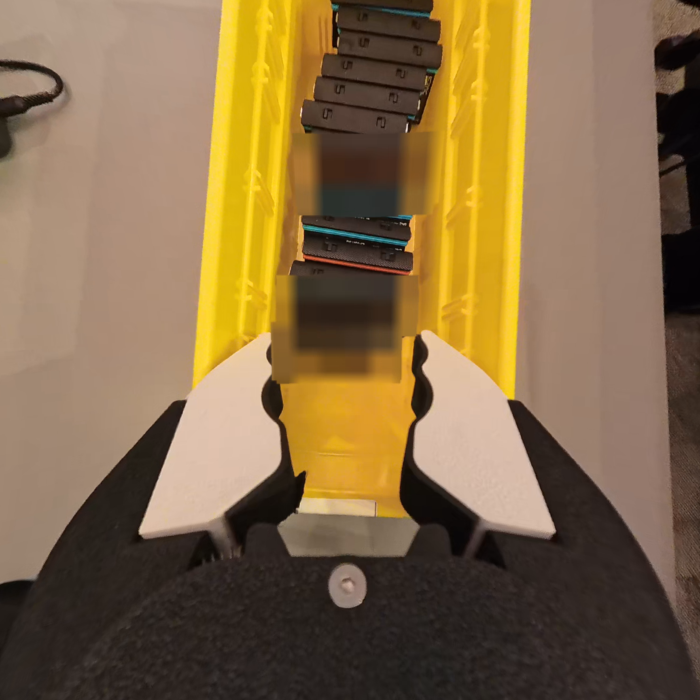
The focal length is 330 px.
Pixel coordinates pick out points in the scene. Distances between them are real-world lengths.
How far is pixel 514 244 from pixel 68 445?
26.9 centimetres

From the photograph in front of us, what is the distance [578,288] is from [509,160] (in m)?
0.143

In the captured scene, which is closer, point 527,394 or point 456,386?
point 456,386

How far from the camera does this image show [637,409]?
216 mm

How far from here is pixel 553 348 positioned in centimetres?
21.7

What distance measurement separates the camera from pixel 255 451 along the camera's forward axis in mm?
75

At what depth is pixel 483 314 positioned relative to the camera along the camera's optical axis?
0.411 feet

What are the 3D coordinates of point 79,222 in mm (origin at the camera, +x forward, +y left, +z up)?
(211, 174, 82)

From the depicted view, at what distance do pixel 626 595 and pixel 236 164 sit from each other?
0.152m

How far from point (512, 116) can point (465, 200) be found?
0.031 meters

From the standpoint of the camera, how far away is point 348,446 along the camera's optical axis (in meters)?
0.201

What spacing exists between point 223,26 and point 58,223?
0.177 meters

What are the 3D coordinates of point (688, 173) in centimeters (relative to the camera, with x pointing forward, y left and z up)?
(80.9, -82.4, 42.8)

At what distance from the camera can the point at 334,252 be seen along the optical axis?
170 millimetres

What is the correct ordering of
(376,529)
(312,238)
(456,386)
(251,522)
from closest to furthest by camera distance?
(251,522), (456,386), (312,238), (376,529)

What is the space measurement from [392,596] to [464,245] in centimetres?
13.2

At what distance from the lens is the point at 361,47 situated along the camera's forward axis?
17.8 cm

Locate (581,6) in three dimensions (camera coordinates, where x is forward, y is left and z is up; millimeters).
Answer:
(230, -159, 235)

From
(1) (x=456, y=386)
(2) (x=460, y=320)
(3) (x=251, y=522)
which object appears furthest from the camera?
(2) (x=460, y=320)

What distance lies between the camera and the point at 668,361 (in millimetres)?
901

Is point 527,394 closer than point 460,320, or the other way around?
point 460,320

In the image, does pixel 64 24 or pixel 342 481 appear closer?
pixel 342 481

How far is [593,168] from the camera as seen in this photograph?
0.224 m
